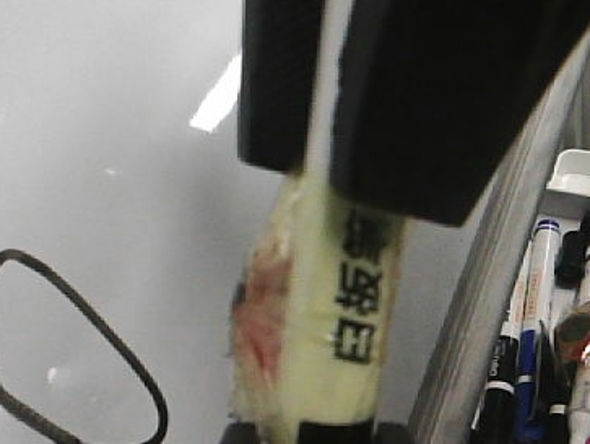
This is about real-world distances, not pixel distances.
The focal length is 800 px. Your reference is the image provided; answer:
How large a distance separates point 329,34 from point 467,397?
0.577ft

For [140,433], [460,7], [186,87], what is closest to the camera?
[460,7]

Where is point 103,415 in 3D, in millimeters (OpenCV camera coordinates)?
(-44, 44, 184)

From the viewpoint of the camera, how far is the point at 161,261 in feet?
0.664

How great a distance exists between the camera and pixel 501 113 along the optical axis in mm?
93

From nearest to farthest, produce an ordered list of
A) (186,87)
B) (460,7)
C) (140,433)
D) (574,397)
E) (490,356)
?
1. (460,7)
2. (140,433)
3. (186,87)
4. (490,356)
5. (574,397)

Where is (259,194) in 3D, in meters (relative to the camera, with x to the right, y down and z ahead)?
(-0.010, -0.008, 0.223)

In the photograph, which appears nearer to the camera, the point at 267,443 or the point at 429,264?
the point at 267,443

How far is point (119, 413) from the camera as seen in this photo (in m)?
0.186

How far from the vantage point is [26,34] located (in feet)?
0.666

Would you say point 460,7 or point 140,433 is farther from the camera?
point 140,433

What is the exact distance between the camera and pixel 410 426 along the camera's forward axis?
0.241m

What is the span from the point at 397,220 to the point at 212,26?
0.152 meters

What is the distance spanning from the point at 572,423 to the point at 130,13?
28.9 cm

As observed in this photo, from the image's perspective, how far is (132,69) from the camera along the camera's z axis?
0.705 ft

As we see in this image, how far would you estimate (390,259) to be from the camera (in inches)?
3.75

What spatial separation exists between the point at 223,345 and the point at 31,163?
0.064 metres

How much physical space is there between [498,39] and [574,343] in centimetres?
34.8

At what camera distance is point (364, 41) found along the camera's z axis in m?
0.089

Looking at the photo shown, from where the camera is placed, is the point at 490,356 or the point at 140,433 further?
the point at 490,356

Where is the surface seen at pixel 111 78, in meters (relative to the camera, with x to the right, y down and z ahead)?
(-0.047, -0.037, 0.211)

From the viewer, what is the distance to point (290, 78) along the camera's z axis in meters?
0.101

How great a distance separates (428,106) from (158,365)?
12.3 cm
